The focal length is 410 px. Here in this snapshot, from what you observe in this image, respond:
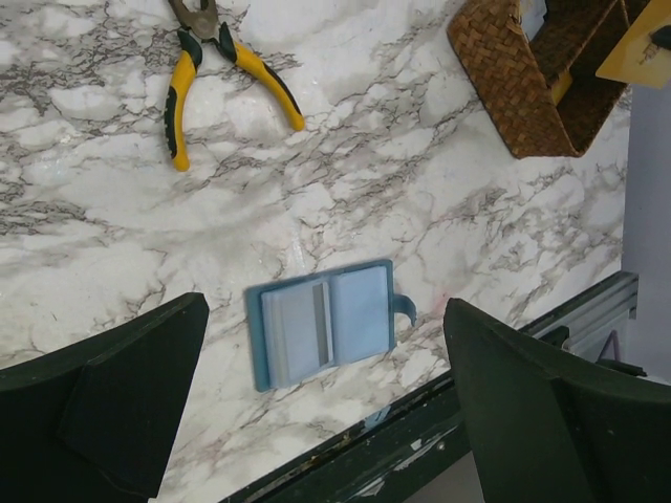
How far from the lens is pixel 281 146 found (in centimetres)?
35.4

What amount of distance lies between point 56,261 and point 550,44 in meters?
0.517

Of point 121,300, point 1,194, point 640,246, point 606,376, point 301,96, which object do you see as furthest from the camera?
point 640,246

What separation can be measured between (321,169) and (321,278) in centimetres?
10.2

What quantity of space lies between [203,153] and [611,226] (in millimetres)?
656

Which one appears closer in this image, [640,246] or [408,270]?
[408,270]

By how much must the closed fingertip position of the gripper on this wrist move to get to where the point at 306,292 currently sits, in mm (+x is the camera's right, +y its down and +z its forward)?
(-23, 15, 233)

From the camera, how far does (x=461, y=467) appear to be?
0.584 metres

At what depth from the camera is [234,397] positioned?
0.379 metres

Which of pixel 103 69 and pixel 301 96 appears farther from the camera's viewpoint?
pixel 301 96

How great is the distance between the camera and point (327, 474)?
1.512ft

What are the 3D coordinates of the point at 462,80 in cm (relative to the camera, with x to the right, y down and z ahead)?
(13.5, -19.1, 44.3)

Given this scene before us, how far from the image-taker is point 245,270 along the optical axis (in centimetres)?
36.0

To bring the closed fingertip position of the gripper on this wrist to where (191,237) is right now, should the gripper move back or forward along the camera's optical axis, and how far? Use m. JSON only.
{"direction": "forward", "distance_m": 0.181}

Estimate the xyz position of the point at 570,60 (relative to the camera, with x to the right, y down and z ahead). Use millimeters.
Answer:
(233, -197, 408)

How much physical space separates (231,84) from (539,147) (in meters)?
0.343

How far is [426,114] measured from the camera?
42.7 cm

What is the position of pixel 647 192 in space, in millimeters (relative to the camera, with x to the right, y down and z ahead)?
(506, -105, 665)

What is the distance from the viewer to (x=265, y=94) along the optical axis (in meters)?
0.338

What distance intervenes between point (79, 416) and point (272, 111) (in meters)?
0.305

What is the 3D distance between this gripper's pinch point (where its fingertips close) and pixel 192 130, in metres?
0.228

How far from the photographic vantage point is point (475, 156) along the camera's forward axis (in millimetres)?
475

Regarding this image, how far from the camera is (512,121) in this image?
456 mm

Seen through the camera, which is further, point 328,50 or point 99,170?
point 328,50

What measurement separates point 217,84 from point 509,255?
0.415m

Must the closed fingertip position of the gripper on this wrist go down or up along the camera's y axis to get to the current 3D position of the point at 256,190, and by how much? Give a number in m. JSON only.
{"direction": "up", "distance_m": 0.075}

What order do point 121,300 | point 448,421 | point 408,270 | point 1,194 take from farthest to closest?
point 448,421, point 408,270, point 121,300, point 1,194
